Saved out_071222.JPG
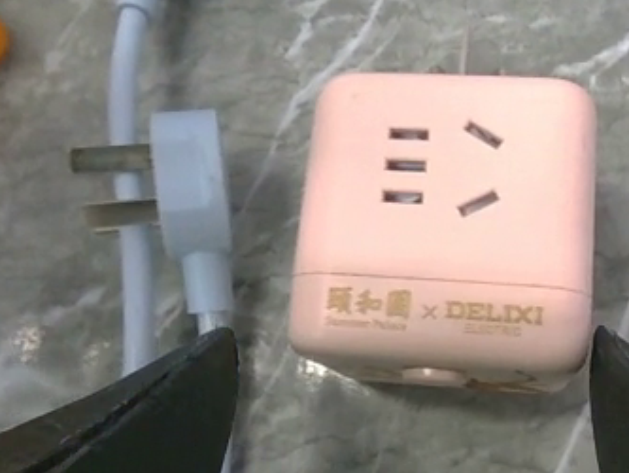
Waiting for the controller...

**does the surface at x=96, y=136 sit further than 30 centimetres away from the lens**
nope

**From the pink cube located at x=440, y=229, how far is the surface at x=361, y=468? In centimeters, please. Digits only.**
7.6

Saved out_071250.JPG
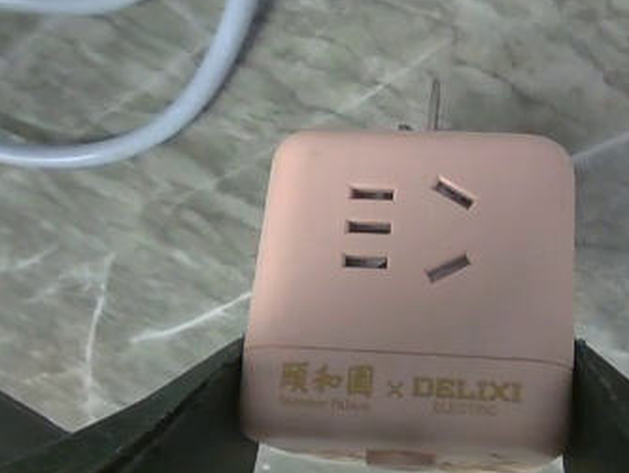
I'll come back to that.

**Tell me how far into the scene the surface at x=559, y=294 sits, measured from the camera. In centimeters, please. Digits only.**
12.0

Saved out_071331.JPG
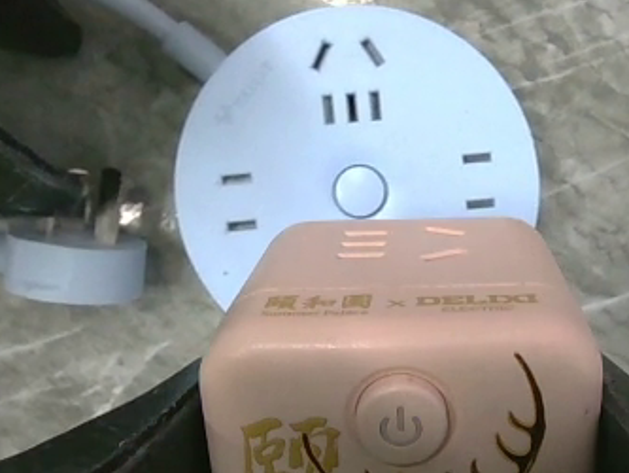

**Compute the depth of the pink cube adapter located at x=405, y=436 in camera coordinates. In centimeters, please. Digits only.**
10.0

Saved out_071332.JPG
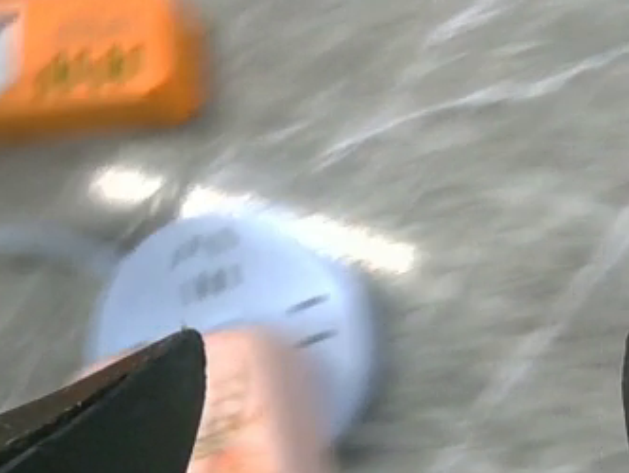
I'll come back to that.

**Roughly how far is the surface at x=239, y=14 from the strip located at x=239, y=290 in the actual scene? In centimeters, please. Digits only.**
12.5

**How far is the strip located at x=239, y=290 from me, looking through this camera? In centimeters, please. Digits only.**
27.4

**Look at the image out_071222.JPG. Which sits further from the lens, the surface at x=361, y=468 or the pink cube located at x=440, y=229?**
surface at x=361, y=468

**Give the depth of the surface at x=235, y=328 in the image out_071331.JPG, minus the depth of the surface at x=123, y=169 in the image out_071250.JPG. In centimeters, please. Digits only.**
-15.3

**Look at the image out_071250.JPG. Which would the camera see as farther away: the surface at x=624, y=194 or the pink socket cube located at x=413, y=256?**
surface at x=624, y=194

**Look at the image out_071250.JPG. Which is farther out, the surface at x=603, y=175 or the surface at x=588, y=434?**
surface at x=603, y=175

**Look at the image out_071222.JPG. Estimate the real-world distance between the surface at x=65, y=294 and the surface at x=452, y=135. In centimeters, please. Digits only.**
12.5

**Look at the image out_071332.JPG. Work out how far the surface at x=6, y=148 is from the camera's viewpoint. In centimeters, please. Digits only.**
34.1

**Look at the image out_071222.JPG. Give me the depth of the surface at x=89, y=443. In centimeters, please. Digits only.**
9.7

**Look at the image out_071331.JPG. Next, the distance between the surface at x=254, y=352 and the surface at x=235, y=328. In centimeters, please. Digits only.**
0.5

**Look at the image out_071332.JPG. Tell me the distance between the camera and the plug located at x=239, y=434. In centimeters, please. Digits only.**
20.4

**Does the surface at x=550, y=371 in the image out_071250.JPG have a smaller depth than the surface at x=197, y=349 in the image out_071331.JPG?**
yep

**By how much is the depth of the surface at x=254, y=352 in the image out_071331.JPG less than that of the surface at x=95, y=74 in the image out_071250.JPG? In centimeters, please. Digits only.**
13.6

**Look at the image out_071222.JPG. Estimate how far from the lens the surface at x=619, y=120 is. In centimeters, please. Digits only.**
19.1

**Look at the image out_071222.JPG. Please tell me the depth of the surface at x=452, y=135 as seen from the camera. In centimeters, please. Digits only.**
14.1

